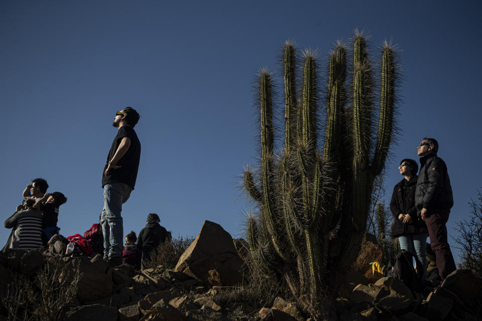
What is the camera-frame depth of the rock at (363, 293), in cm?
484.0
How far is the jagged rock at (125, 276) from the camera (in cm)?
455.1
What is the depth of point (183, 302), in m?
3.896
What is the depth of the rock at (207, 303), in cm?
410.2
